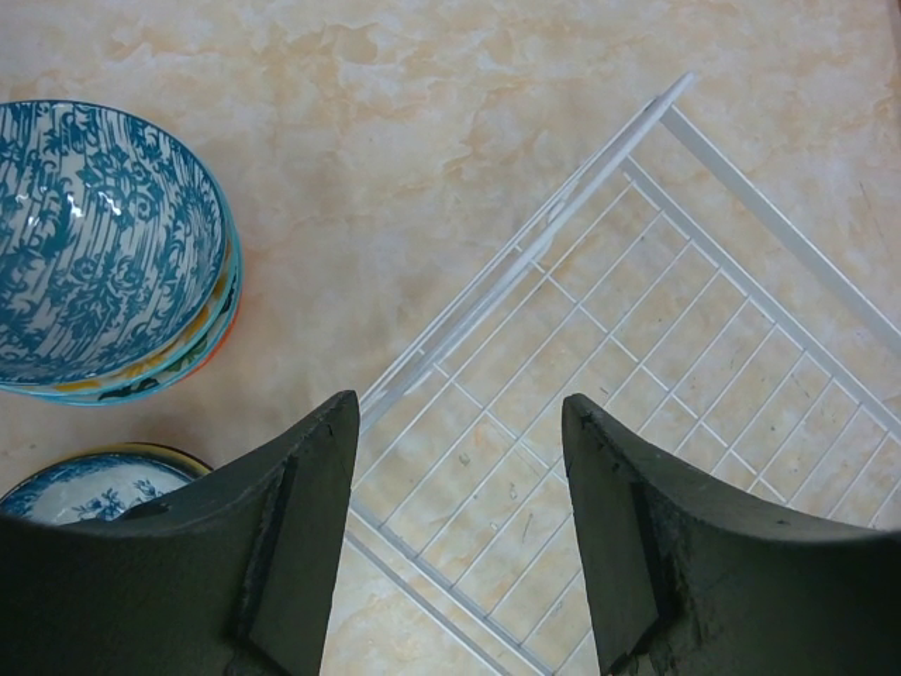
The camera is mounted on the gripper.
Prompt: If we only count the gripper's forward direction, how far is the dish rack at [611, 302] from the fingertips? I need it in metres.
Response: About 0.183m along the axis.

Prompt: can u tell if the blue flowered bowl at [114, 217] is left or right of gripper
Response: Left.

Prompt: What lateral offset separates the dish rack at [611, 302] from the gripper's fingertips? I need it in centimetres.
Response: For the dish rack at [611, 302]: 10.3cm right.

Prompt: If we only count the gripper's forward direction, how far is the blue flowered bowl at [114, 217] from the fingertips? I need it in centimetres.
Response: About 12.1cm, forward only.

